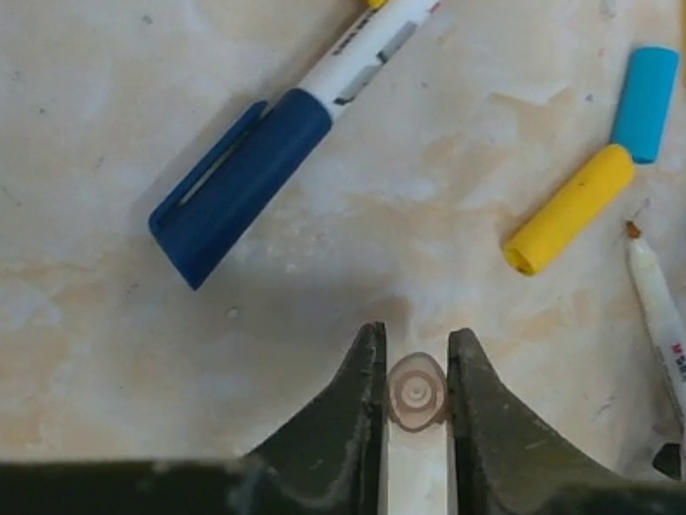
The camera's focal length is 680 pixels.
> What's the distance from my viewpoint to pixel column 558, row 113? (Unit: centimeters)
17.1 centimeters
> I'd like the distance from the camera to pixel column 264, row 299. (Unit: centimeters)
14.3 centimeters
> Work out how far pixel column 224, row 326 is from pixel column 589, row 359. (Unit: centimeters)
11.0 centimeters
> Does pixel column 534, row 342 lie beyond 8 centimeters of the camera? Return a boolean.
true
